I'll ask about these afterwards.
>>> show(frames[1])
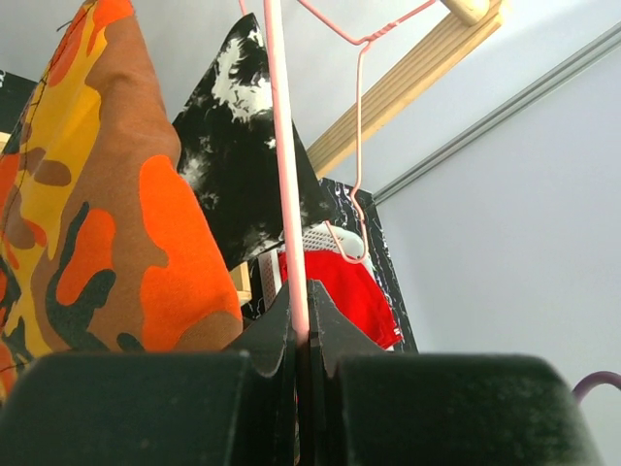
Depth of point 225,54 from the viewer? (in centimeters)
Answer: The depth of point 225,54 is 45.6 cm.
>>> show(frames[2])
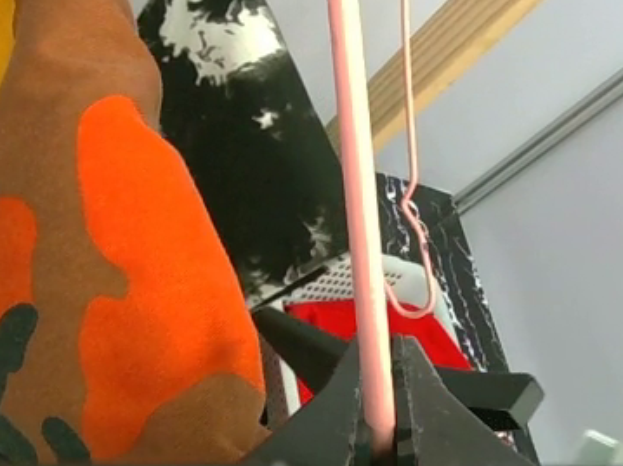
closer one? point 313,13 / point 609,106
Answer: Of point 313,13 and point 609,106, the camera is closer to point 313,13.
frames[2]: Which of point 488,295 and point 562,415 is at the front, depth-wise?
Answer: The nearer to the camera, of point 488,295 and point 562,415, is point 562,415.
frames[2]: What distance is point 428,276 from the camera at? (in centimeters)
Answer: Seen from the camera, point 428,276 lies at a depth of 85.6 cm.
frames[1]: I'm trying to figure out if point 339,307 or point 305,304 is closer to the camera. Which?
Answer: Of point 339,307 and point 305,304, the shallower in depth is point 305,304.
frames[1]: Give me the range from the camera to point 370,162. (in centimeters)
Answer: From the look of it, point 370,162 is 105.2 cm from the camera.
